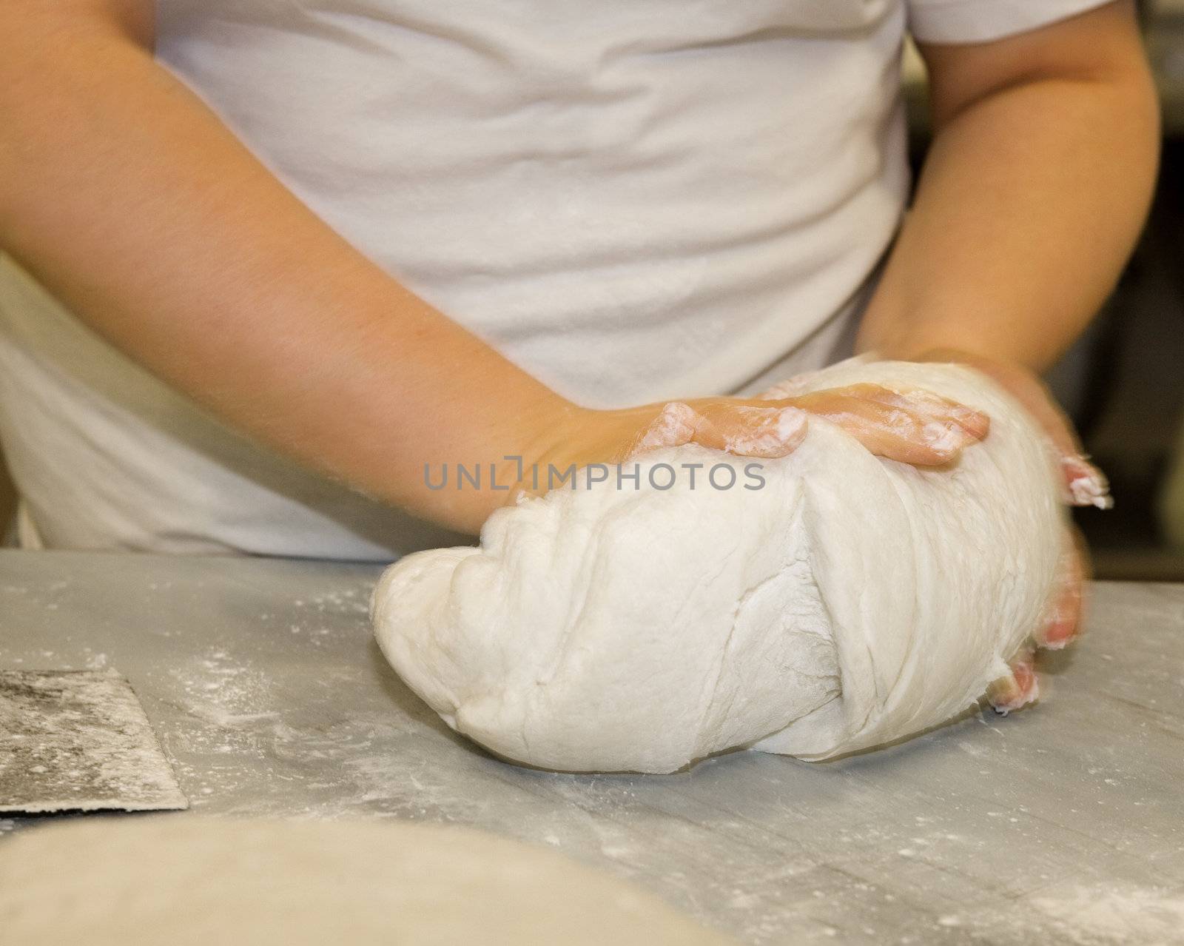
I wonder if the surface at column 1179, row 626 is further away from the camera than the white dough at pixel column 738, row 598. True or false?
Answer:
True
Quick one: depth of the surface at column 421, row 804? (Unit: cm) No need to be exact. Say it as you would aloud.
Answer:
Seventy-seven centimetres
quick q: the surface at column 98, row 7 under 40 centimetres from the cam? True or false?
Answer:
False
